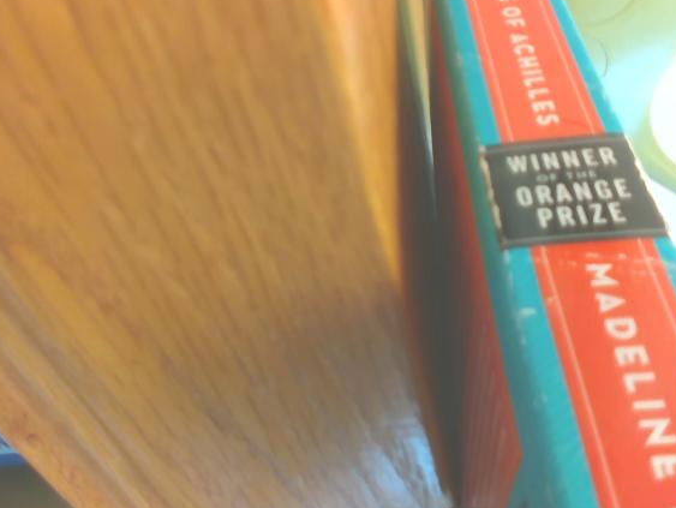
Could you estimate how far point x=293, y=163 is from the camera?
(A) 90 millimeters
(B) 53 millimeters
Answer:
A
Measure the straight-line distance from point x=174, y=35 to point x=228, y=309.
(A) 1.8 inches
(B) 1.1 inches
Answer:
A
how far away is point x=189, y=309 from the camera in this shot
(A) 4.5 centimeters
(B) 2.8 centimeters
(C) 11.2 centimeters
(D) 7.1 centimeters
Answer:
C
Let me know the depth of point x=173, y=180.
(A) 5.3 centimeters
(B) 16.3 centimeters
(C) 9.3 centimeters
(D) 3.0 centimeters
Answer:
C
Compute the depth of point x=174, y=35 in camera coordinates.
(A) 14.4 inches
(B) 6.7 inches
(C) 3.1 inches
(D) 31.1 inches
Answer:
C
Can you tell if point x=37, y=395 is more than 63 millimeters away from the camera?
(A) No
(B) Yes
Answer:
B
